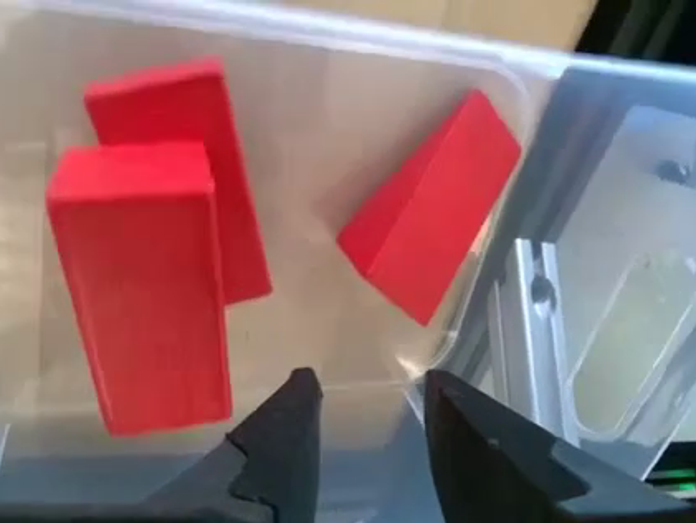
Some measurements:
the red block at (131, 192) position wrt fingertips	Left 0.043 m, up 0.041 m and back 0.000 m.
